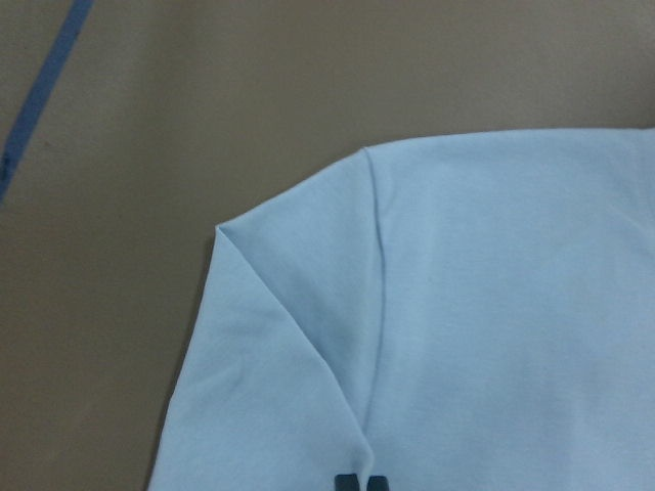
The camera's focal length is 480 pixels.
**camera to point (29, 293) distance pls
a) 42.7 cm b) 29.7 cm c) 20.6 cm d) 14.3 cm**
c)

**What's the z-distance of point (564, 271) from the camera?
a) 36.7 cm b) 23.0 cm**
b)

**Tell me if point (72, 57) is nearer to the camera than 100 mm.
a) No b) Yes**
a)

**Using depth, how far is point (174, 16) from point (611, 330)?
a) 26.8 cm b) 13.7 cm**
a)

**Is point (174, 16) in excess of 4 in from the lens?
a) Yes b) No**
a)

